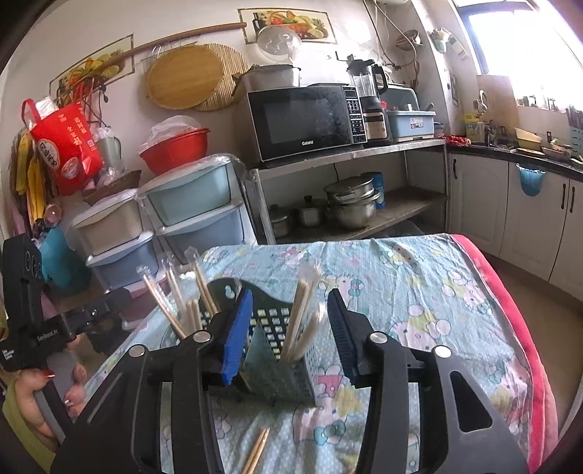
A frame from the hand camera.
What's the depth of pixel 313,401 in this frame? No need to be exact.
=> 223 mm
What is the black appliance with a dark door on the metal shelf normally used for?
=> Heating food
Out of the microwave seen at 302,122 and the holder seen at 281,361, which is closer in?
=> the holder
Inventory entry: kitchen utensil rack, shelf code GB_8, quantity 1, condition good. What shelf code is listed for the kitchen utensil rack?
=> GB_8
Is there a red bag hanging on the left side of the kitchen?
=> Yes, there is.
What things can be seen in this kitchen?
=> There is a table with a patterned cloth, a utensil holder with wooden utensils, a microwave, a blender, metal pots, plastic bins, a red bowl and white cabinets.
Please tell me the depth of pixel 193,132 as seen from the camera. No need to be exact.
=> 650 mm
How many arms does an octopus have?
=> An octopus has eight arms.
